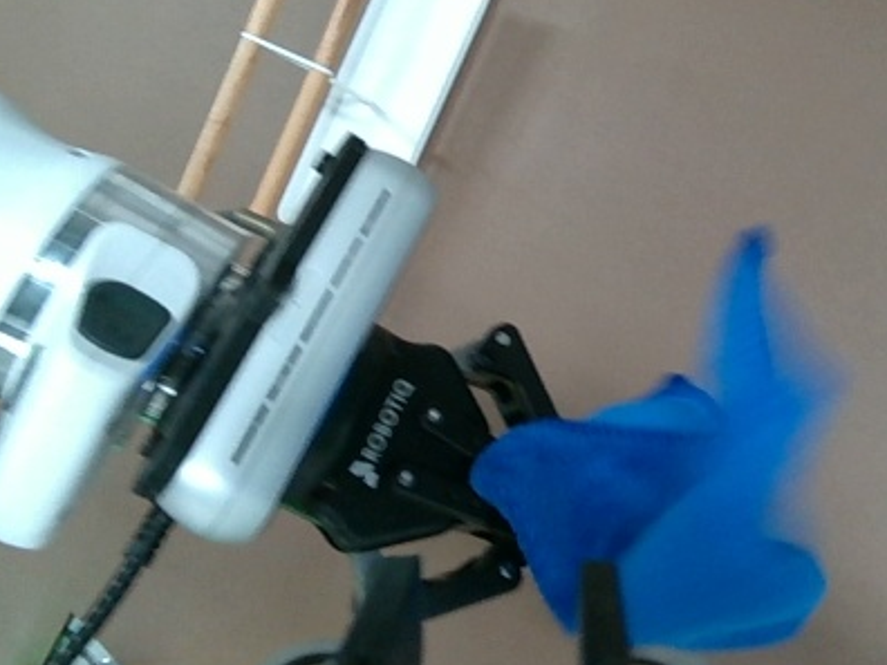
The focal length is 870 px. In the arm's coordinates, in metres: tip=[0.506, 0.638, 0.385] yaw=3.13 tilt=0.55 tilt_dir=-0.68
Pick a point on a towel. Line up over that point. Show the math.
Towel: at (679, 504)
Where the gripper would land: (823, 518)
Offset right in the image: about 0.021 m (measured in the arm's xy plane; from this camera angle, the point appears left of the landing spot)
Offset up in the image: about 0.018 m
Image right, in the arm's axes = (cos(yaw), sin(yaw)) = (cos(3.13), sin(3.13)) = (-1.000, 0.012)
Image up, in the arm's axes = (-sin(yaw), cos(yaw)) = (-0.012, -1.000)
Move = offset right * image right + offset up * image up = 0.021 * (-1.000, 0.012) + 0.018 * (-0.012, -1.000) = (-0.021, -0.018) m
Target = tip + move = (0.506, 0.638) + (-0.021, -0.018) = (0.485, 0.620) m
Length of the move = sqrt((-0.021)^2 + (-0.018)^2) = 0.028 m
Lined up already (within 0.02 m)? 0.028 >= 0.02, so no
